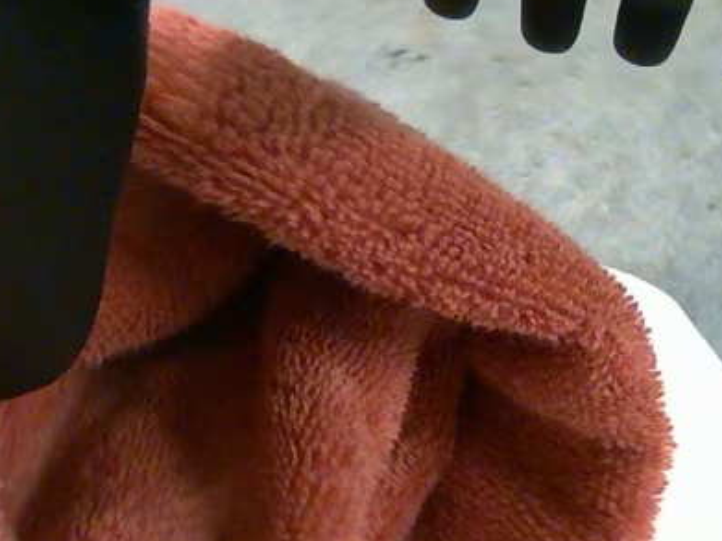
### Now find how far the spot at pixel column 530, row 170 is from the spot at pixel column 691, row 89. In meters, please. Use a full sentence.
The segment joining the spot at pixel column 691, row 89 and the spot at pixel column 530, row 170 has a length of 0.125 meters.

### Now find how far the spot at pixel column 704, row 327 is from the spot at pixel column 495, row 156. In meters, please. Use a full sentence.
The segment joining the spot at pixel column 495, row 156 and the spot at pixel column 704, row 327 has a length of 0.215 meters.

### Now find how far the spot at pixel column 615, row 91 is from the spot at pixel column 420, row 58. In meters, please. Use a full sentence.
The segment joining the spot at pixel column 420, row 58 and the spot at pixel column 615, row 91 has a length of 0.142 meters.

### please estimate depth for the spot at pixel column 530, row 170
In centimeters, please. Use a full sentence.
The estimated depth of the spot at pixel column 530, row 170 from the camera is 53.8 centimeters.

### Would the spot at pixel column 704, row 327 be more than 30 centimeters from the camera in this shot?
yep

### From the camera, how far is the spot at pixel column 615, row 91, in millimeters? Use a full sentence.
The estimated depth of the spot at pixel column 615, row 91 from the camera is 512 millimeters.

